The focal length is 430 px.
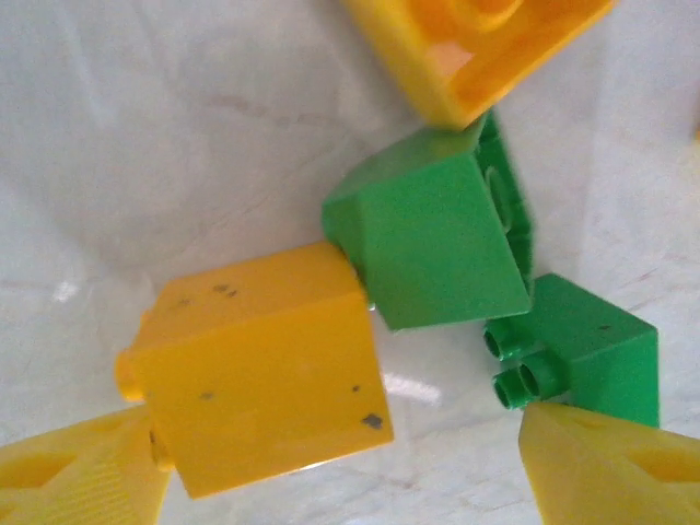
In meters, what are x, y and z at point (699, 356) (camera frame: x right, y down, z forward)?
(0.108, 0.028, 0.129)

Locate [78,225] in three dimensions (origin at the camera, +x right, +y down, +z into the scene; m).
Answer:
(-0.054, -0.008, 0.087)

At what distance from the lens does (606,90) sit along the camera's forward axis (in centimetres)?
9.7

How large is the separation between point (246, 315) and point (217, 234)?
29 mm

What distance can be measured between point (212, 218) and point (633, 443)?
8.8cm

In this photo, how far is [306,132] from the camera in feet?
0.29

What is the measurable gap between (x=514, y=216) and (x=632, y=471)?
1.86 inches

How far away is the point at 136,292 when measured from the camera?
0.09 m

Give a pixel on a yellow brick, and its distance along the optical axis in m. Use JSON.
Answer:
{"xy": [263, 366], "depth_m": 0.070}

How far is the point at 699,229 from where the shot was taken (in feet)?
0.37

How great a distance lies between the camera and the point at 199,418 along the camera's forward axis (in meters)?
0.07

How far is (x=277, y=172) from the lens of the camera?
0.295ft

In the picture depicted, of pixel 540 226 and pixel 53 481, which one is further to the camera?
pixel 540 226

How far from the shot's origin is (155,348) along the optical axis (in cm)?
6.7

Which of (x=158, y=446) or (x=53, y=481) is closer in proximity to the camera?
(x=53, y=481)

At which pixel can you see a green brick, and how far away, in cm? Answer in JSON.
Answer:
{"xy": [432, 230], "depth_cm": 7.1}

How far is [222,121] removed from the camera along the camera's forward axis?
85 millimetres

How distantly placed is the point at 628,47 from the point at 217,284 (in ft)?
0.34

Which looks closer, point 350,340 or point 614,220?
point 350,340
